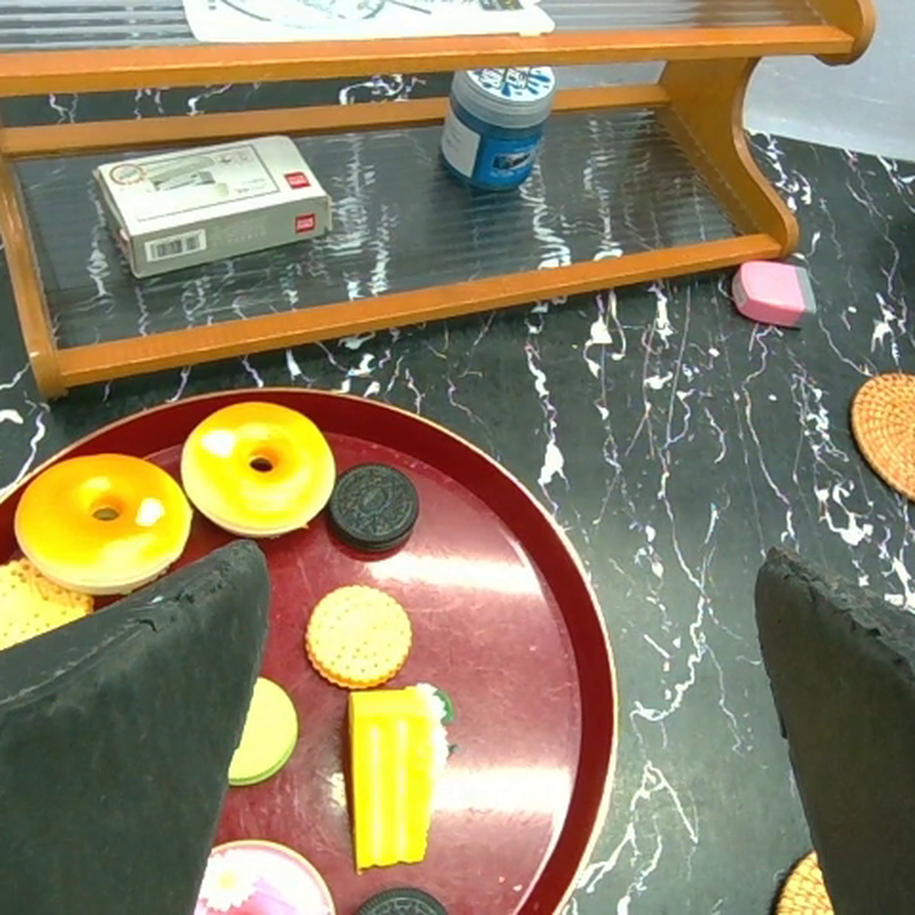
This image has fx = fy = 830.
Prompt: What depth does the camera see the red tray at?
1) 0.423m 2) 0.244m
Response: 1

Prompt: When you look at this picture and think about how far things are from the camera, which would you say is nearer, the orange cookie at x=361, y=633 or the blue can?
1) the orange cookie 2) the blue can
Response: 1

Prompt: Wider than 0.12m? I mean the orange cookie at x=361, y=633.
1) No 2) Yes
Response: 1

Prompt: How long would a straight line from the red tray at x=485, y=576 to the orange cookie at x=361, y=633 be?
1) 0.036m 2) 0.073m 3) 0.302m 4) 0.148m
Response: 2

